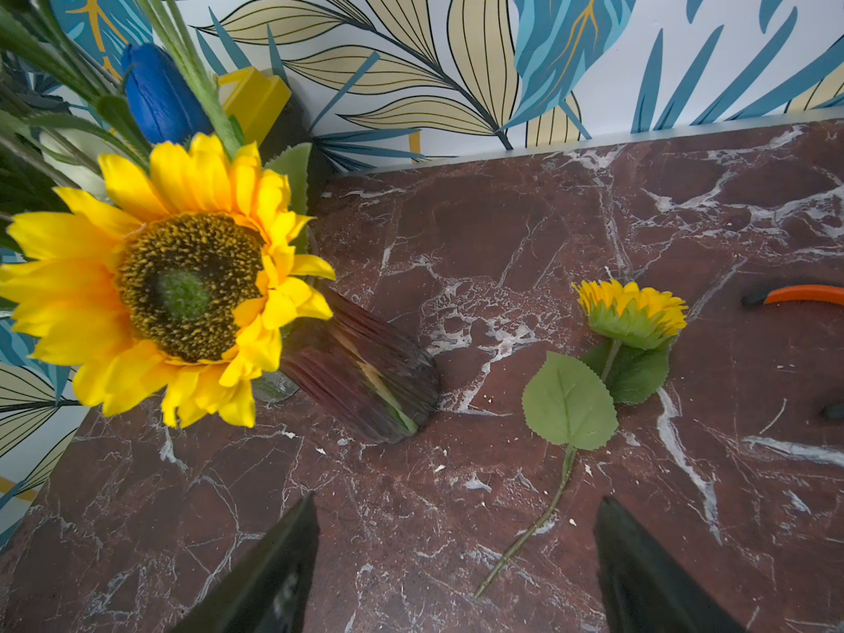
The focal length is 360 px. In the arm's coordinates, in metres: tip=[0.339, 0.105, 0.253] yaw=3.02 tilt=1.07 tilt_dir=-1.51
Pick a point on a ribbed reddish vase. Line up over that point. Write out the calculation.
Ribbed reddish vase: at (354, 361)
Where the gripper would land: (546, 545)
Offset right in the picture ≈ -0.115 m
Offset up in the picture ≈ 0.107 m
Picture right, in the arm's axes = (cos(yaw), sin(yaw)) = (cos(3.02), sin(3.02)) = (-0.993, 0.121)
Picture up, in the arm's axes = (-sin(yaw), cos(yaw)) = (-0.121, -0.993)
Move = offset right × picture right + offset up × picture up = -0.115 × (-0.993, 0.121) + 0.107 × (-0.121, -0.993) = (0.101, -0.120) m
Goal = tip + move = (0.339, 0.105) + (0.101, -0.120) = (0.440, -0.015) m
Distance to move = √(0.101² + (-0.120)²) = 0.157 m
Lined up already (within 0.02 m)? 0.157 ≥ 0.02, so no
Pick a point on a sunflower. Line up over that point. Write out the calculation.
Sunflower: at (157, 291)
Where the gripper would land: (546, 545)
Offset right in the picture ≈ -0.104 m
Offset up in the picture ≈ 0.067 m
Picture right, in the arm's axes = (cos(yaw), sin(yaw)) = (cos(3.02), sin(3.02)) = (-0.993, 0.121)
Picture up, in the arm's axes = (-sin(yaw), cos(yaw)) = (-0.121, -0.993)
Move = offset right × picture right + offset up × picture up = -0.104 × (-0.993, 0.121) + 0.067 × (-0.121, -0.993) = (0.095, -0.079) m
Goal = tip + move = (0.339, 0.105) + (0.095, -0.079) = (0.434, 0.026) m
Distance to move = √(0.095² + (-0.079)²) = 0.124 m
Lined up already (within 0.02 m)? 0.124 ≥ 0.02, so no
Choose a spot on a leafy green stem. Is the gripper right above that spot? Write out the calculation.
Leafy green stem: at (572, 451)
Where the gripper would land: (546, 545)
Offset right in the picture ≈ 0.032 m
Offset up in the picture ≈ 0.063 m
Picture right, in the arm's axes = (cos(yaw), sin(yaw)) = (cos(3.02), sin(3.02)) = (-0.993, 0.121)
Picture up, in the arm's axes = (-sin(yaw), cos(yaw)) = (-0.121, -0.993)
Move = offset right × picture right + offset up × picture up = 0.032 × (-0.993, 0.121) + 0.063 × (-0.121, -0.993) = (-0.039, -0.059) m
Goal = tip + move = (0.339, 0.105) + (-0.039, -0.059) = (0.300, 0.046) m
Distance to move = √((-0.039)² + (-0.059)²) = 0.071 m
Lined up (within 0.02 m)? 0.071 ≥ 0.02, so no
